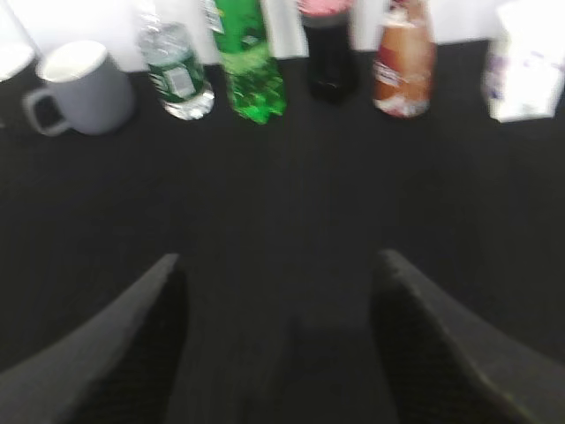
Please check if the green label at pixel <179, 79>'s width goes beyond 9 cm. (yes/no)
no

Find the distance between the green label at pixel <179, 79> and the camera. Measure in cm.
49 cm

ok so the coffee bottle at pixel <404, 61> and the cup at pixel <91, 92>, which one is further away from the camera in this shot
the cup

